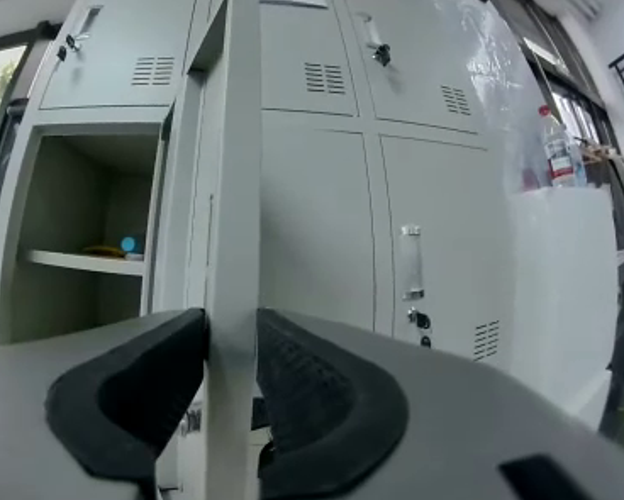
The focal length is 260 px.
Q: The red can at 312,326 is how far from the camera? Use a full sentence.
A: I can't spot any red can.
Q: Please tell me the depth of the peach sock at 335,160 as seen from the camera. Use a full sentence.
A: I don't see a peach sock.
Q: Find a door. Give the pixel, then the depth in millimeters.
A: 231,177, 107mm
